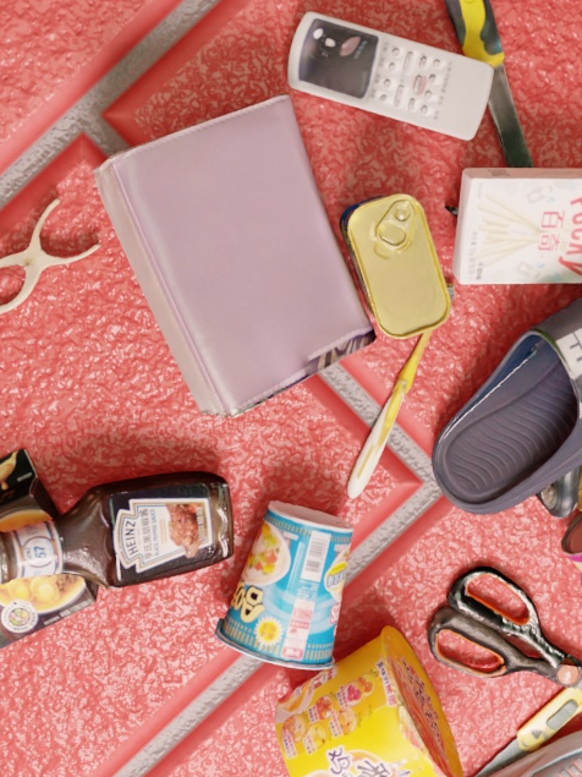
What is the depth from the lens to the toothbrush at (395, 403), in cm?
89.7
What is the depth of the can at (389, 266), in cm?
84.3
